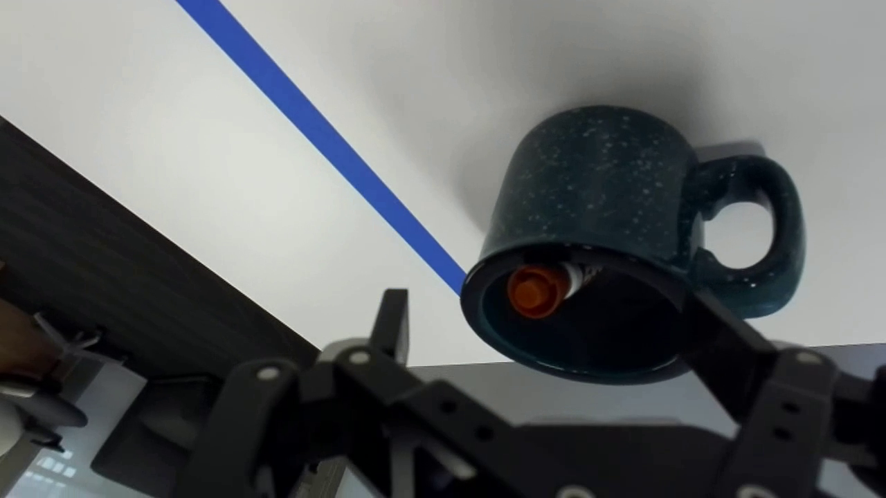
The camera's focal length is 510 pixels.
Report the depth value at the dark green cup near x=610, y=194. 18.9 centimetres
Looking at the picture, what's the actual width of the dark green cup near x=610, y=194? 11.2 centimetres
